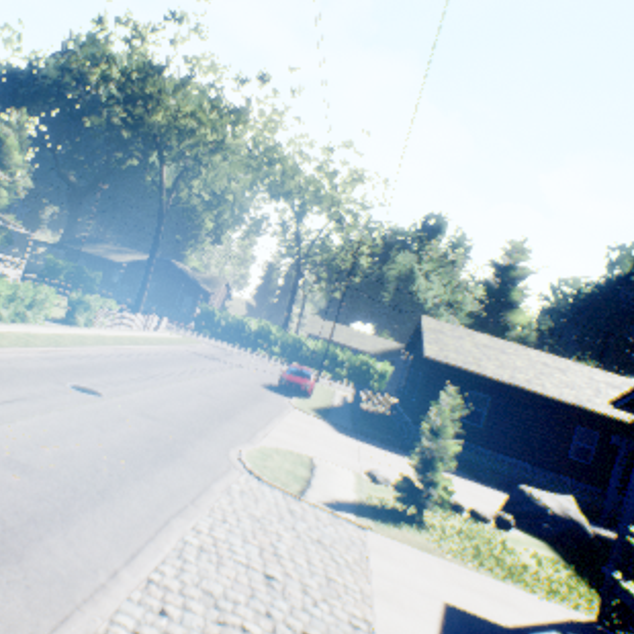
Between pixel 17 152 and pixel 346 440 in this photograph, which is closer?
pixel 346 440

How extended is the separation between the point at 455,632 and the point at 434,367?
23.2m

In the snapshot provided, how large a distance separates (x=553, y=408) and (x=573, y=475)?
10.4ft

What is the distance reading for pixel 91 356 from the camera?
87.8ft

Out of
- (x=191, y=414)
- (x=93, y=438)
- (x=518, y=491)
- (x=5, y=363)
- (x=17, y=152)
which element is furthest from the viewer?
(x=17, y=152)

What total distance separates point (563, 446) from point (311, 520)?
2262 centimetres

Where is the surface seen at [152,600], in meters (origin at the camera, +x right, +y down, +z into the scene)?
(-2.18, 3.60, 8.59)

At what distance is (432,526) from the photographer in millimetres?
18505

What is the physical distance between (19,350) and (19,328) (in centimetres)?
539

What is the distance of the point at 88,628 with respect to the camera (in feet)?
24.2

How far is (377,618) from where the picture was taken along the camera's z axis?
435 inches

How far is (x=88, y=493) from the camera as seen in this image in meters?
11.4

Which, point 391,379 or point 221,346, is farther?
point 391,379

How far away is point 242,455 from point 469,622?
25.1 ft

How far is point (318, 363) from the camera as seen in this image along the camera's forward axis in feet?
220

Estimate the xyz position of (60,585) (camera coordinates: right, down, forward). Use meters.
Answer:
(-3.19, 3.27, 8.01)

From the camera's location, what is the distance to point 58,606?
7552mm

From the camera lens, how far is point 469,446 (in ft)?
113

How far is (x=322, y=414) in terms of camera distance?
1336 inches

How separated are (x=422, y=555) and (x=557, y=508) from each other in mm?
9428

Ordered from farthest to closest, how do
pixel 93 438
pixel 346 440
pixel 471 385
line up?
pixel 471 385
pixel 346 440
pixel 93 438

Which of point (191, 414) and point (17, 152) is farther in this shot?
point (17, 152)

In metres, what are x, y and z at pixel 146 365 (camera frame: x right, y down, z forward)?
(-8.11, 2.19, 30.06)
